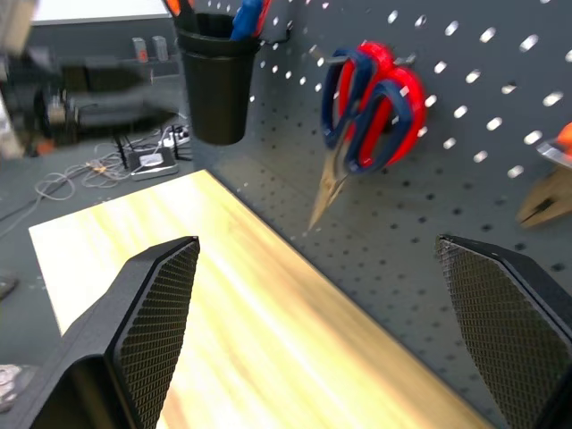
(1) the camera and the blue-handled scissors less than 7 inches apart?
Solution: no
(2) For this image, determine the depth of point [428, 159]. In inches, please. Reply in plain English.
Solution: Estimated at 10.4 inches.
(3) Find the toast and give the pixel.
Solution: This photo doesn't show any toast.
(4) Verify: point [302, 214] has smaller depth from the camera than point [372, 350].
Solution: no
